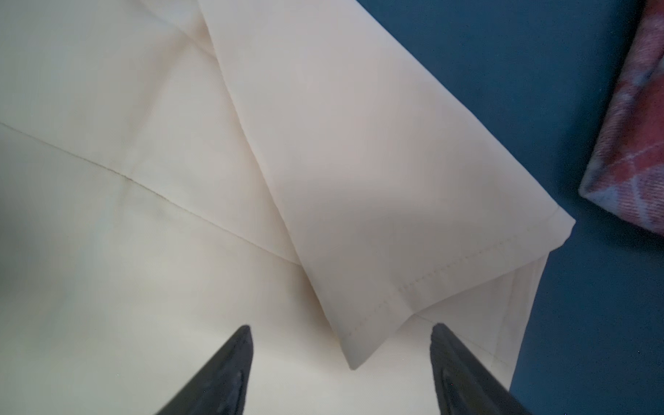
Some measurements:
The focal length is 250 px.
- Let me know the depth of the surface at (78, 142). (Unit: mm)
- 127 mm
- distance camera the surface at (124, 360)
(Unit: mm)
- 125 mm
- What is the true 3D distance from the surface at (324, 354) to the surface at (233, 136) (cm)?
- 12 cm
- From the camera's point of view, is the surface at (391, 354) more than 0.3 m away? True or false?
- False
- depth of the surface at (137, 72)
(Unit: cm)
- 13 cm
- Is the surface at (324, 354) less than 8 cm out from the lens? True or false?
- False
